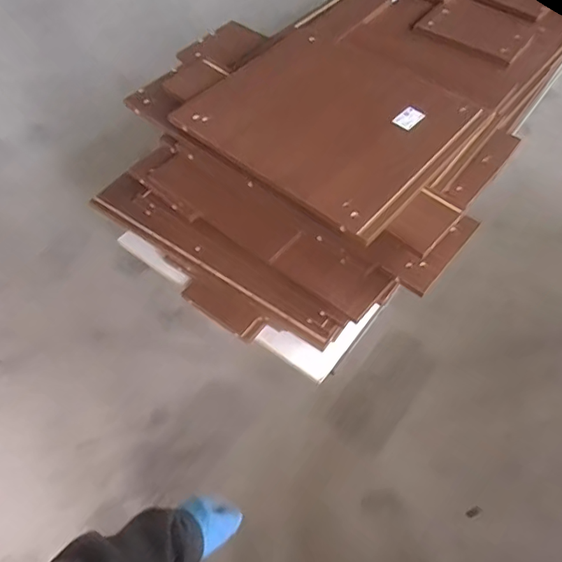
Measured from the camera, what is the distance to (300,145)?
980 mm

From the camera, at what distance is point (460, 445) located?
148.5 cm

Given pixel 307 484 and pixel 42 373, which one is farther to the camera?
pixel 42 373

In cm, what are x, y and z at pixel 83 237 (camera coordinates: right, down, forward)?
(-75.2, -16.4, 186.1)

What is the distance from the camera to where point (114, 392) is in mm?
1559

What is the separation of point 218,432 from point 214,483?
0.145 meters

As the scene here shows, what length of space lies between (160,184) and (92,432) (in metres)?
0.850

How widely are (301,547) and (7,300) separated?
1293 millimetres

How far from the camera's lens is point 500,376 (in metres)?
1.572

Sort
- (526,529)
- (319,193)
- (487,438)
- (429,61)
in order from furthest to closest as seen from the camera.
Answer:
(487,438), (526,529), (429,61), (319,193)

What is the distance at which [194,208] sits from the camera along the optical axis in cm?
106.2

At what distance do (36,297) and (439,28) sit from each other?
156.6 centimetres

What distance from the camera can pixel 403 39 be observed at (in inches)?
50.06

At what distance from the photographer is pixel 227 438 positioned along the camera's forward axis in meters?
1.505

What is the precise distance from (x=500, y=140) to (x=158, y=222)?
79.8 cm

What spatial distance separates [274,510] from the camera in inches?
56.68

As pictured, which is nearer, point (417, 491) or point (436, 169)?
point (436, 169)

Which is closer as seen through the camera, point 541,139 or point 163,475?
point 163,475

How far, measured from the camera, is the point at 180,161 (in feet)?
3.554

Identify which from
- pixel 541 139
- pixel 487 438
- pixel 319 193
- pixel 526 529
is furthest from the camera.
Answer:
pixel 541 139

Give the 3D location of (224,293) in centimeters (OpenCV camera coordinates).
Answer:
(-12.5, 2.8, 108.8)

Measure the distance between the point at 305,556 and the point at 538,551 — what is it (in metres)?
0.633

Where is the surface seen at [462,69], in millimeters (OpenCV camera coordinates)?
(447, -521, 1203)
